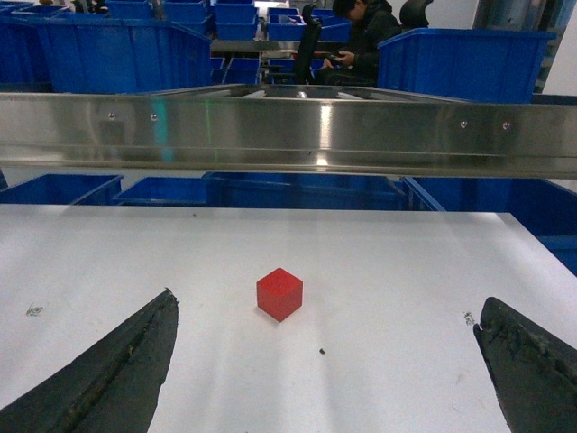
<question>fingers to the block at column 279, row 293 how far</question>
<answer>26.6 cm</answer>
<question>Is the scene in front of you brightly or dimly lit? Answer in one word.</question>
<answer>Brightly</answer>
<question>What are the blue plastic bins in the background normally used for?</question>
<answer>They are normally used for storing and carrying items.</answer>
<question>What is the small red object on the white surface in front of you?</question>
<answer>It is a small red block.</answer>
